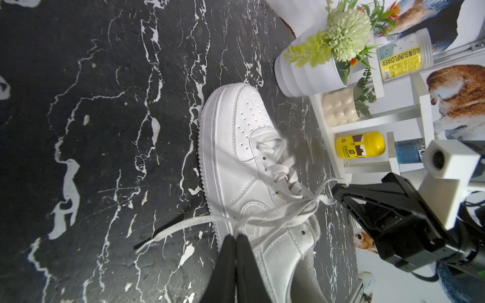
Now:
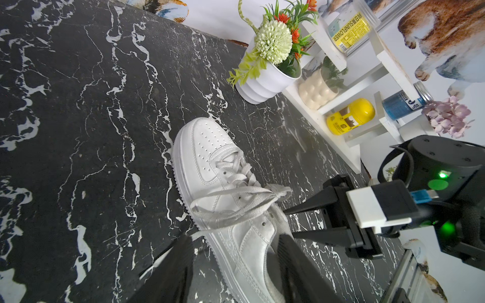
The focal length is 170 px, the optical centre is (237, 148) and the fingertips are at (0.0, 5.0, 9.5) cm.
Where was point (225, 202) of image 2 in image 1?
[257, 192]
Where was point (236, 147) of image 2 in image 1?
[277, 133]
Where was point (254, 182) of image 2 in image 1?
[295, 181]
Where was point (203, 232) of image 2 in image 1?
[219, 217]
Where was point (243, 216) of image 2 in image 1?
[284, 217]
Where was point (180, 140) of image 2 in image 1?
[218, 101]
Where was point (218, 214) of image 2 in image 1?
[246, 203]
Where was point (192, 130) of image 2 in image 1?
[237, 94]
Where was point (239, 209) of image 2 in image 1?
[276, 207]
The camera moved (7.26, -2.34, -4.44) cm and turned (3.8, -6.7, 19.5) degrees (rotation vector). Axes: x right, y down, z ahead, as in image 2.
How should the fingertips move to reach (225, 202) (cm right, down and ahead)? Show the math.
In image 1: (257, 192)
Lens distortion: small
Without the rotation = (257, 192) rotated by (-3.8, 6.7, -19.5) degrees = (294, 192)
Parallax in x = 294 - 225 = 69 px
Pixels from centre = 294 - 237 = 57 px
Depth = (focal length * move right - pixels from centre * move ahead) / parallax = (170 * 7.26 - 57 * (-4.44)) / 69 = (1234.2 - (-253.08)) / 69 = 1487.28 / 69 = 21.6 cm
Right of the camera ≈ -1.5 cm
Down from the camera ≈ 6.6 cm
Offset = (right, down, depth) - fingertips = (-1.5, 6.6, 21.6) - (0.0, 5.0, 9.5) = (-1.5, 1.6, 12.1) cm
If I closed now, would that point be between the fingertips? no
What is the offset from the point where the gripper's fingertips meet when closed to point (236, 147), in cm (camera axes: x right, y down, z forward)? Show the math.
In image 1: (277, 133)
Lens distortion: small
Without the rotation = (277, 133) rotated by (-3.8, 6.7, -19.5) degrees = (292, 128)
Parallax in x = 292 - 236 = 56 px
Pixels from centre = 292 - 237 = 55 px
Depth = (focal length * move right - pixels from centre * move ahead) / parallax = (170 * 7.26 - 55 * (-4.44)) / 56 = (1234.2 - (-244.2)) / 56 = 1478.4 / 56 = 26.4 cm
Right of the camera = (x - centre x) * depth / focal length = (236 - 237) * 26.4 / 170 = -0.2 cm
Down from the camera = (y - centre y) * depth / focal length = (147 - 148) * 26.4 / 170 = -0.2 cm
Offset = (right, down, depth) - fingertips = (-0.2, -0.2, 26.4) - (0.0, 5.0, 9.5) = (-0.2, -5.2, 16.9) cm
If I closed now, would that point be between the fingertips? no
